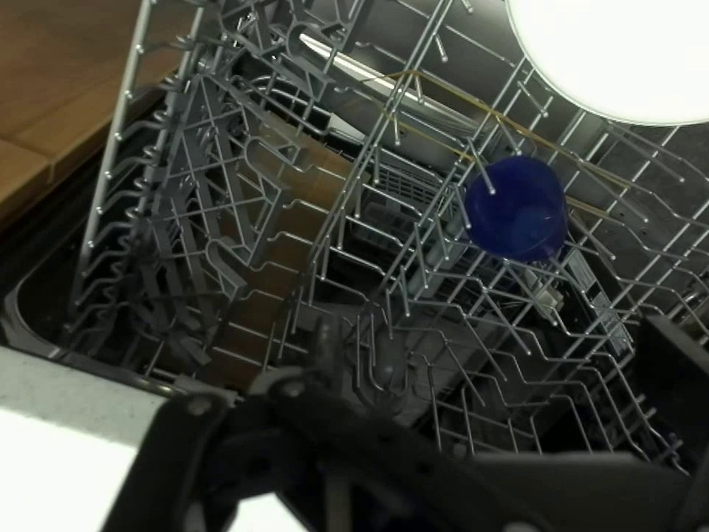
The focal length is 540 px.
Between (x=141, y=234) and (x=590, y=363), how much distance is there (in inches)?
18.11

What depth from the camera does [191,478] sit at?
90 millimetres

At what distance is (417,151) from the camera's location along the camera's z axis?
466mm

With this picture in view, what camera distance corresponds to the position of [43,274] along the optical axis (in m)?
0.33

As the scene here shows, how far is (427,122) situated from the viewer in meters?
0.45

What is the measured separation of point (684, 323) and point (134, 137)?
0.50 meters

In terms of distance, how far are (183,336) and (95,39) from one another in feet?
1.16

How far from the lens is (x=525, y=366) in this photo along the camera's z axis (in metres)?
0.57

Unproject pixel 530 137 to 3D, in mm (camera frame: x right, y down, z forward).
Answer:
(137, -100, 416)

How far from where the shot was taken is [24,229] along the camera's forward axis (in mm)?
339

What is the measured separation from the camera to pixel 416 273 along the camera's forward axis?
50.6 cm

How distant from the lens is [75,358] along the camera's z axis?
280mm

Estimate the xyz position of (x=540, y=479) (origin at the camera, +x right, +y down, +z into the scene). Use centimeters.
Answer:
(3.1, 3.6, 8.9)

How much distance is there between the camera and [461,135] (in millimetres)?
446

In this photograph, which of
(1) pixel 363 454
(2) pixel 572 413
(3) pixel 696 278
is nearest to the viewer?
(1) pixel 363 454

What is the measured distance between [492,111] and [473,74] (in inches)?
1.78

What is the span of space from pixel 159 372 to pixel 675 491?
1.386ft

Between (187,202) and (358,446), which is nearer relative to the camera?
(358,446)

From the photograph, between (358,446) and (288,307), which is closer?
(358,446)

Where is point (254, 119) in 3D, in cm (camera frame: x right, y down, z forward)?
(-5.7, -8.3, 31.1)

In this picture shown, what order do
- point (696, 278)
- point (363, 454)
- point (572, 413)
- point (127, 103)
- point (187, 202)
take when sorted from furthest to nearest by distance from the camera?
point (572, 413)
point (696, 278)
point (187, 202)
point (127, 103)
point (363, 454)

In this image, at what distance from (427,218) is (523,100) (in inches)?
5.05

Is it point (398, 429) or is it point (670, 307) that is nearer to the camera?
point (398, 429)
